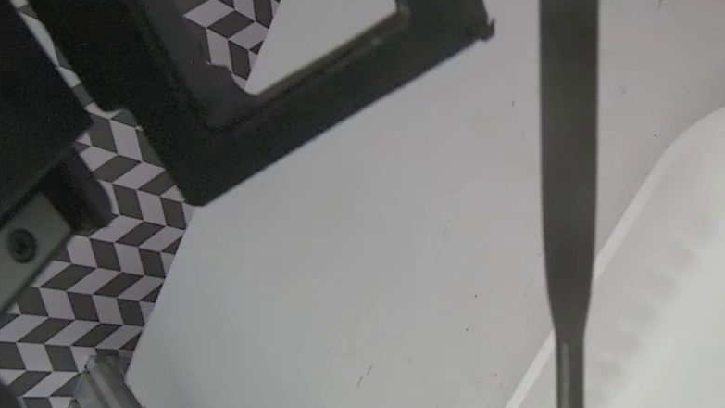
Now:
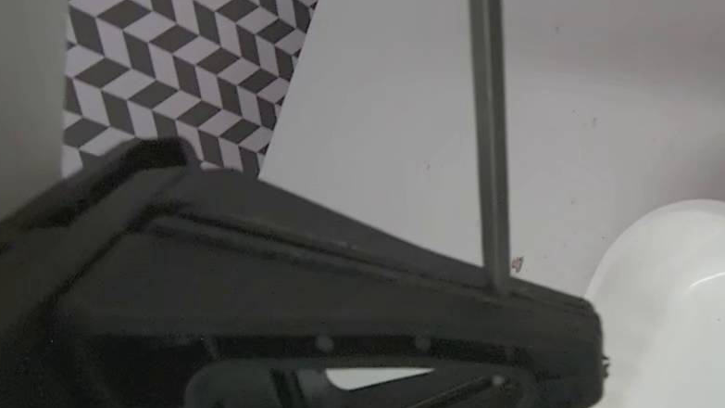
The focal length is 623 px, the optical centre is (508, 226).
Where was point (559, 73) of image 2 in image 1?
out of view
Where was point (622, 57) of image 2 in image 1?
out of view
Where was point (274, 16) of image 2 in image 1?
out of view
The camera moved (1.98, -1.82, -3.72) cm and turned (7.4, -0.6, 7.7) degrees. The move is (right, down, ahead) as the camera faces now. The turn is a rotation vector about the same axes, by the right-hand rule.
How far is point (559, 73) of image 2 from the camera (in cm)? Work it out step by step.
Same point in image 1: out of view, so can't triangulate
Depth ~ 39.7 cm
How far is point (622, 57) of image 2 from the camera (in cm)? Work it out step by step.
Same point in image 1: out of view, so can't triangulate
Depth ~ 37.5 cm
